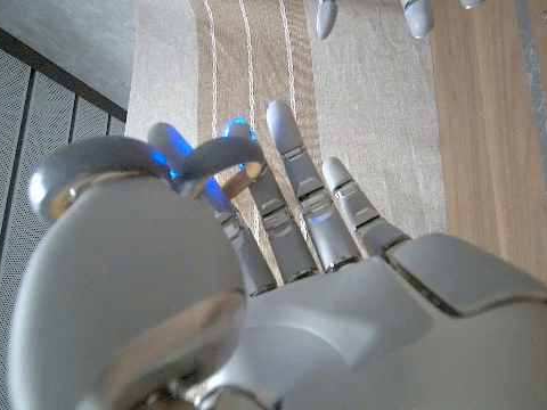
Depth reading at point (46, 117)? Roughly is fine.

~1.19 m

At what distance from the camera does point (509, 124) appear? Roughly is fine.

~0.30 m

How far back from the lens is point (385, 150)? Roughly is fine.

~0.55 m

